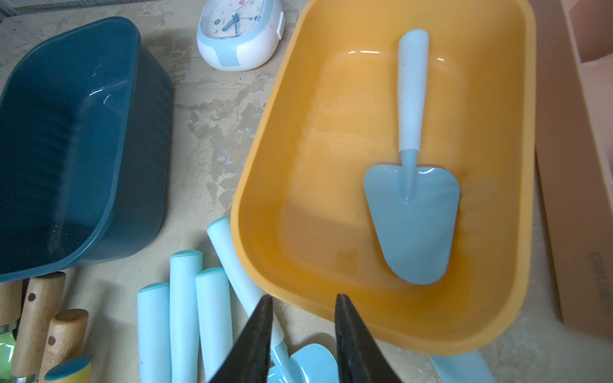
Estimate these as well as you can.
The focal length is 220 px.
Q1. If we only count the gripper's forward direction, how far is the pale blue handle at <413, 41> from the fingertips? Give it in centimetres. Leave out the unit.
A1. 16.3

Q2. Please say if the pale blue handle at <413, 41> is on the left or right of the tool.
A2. right

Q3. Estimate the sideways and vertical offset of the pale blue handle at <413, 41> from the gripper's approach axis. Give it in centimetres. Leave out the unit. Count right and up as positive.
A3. (9.6, 11.2)

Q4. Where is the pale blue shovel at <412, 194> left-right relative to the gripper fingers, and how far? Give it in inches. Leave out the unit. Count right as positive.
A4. 3.4

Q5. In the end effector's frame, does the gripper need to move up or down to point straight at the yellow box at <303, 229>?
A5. down

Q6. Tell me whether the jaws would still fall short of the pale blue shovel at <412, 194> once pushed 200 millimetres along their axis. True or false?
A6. false

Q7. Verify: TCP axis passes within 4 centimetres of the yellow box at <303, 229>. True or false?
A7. true

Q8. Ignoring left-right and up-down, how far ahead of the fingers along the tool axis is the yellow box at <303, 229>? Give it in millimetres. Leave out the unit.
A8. 96

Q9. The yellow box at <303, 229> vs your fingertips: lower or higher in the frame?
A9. higher

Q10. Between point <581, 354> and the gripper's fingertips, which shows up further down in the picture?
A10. point <581, 354>

